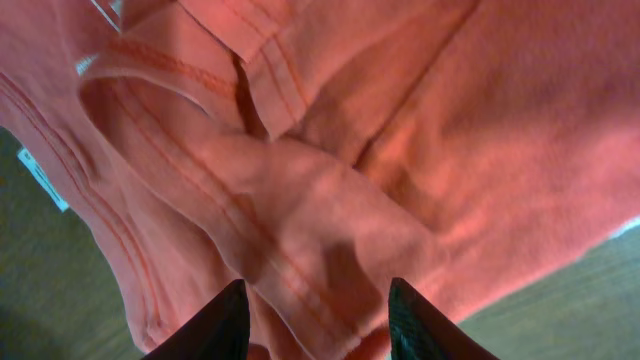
Q: Determine the left-right offset of the white tag at (25, 156) from the fingertips. I need it in cm. Tell me briefly.
A: Looks like 14.1 cm to the left.
Q: how far do the fingers have to go forward to get to the white tag at (25, 156)
I need it in cm. Tell me briefly.
A: Approximately 7.2 cm.
